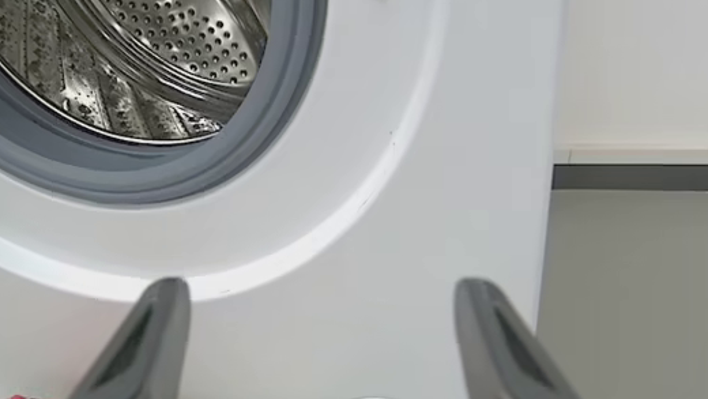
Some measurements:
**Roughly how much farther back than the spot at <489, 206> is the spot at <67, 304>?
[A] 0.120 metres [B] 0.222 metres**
A

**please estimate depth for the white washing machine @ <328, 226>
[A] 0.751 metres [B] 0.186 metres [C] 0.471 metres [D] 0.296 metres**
C

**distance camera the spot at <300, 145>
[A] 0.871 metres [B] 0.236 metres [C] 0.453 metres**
C

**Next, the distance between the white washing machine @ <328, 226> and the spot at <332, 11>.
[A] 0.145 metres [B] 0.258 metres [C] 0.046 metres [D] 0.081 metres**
A

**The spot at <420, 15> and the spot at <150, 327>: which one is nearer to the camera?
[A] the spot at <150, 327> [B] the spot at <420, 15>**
A

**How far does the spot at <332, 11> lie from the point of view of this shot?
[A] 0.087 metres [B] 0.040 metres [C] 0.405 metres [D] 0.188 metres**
C

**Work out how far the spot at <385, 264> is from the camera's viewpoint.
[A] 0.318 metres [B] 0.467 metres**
B

